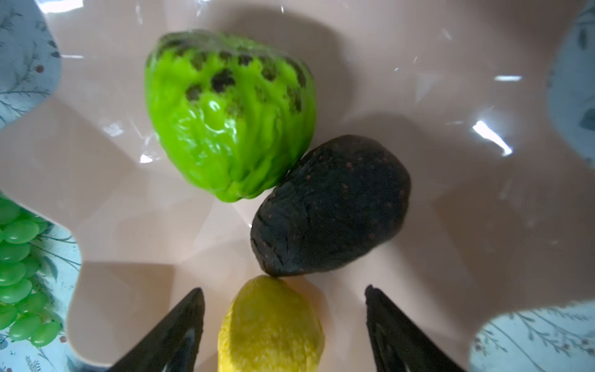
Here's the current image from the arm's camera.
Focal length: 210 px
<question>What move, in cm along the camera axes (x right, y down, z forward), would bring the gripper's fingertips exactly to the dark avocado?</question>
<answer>(1.6, -3.6, -1.3)</answer>
